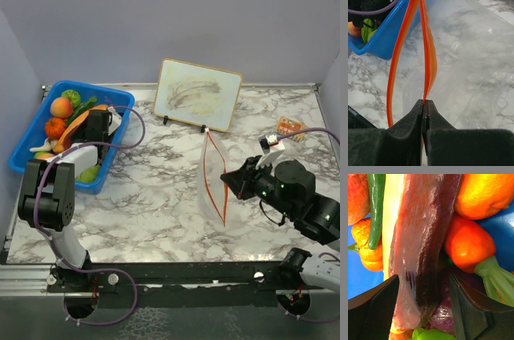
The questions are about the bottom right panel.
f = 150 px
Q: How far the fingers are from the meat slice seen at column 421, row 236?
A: 1.8 inches
